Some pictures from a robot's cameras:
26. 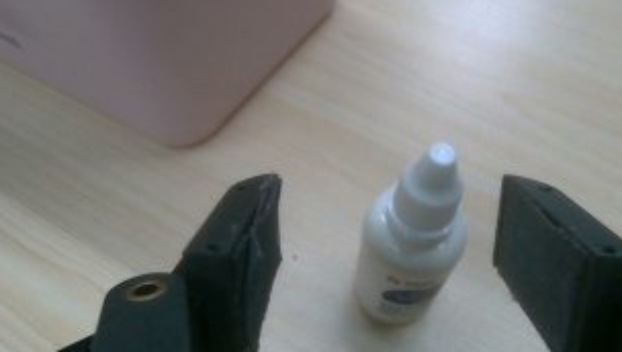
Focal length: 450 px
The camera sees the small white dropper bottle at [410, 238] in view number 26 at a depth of 11.4 cm.
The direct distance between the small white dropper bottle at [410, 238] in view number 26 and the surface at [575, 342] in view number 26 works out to 4.9 cm.
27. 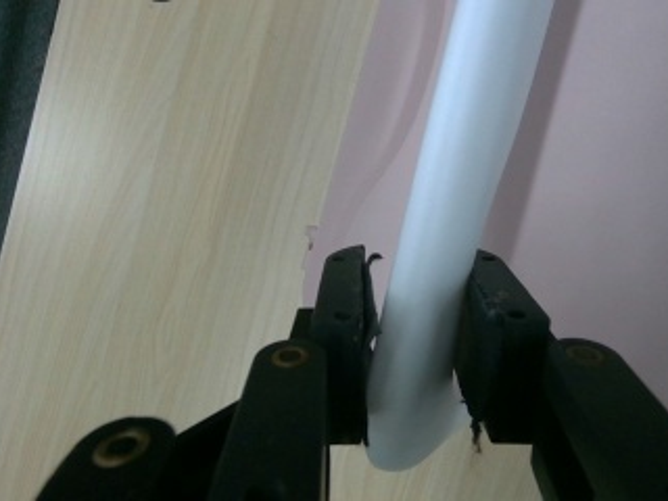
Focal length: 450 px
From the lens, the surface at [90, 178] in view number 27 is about 38.3 cm away.
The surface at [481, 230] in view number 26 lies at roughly 18.4 cm from the camera.
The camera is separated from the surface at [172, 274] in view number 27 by 36.7 cm.
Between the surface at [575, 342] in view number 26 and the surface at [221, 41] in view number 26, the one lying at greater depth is the surface at [221, 41] in view number 26.
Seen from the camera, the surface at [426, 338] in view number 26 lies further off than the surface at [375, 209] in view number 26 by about 3.1 cm.
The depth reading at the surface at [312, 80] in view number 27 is 33.5 cm.
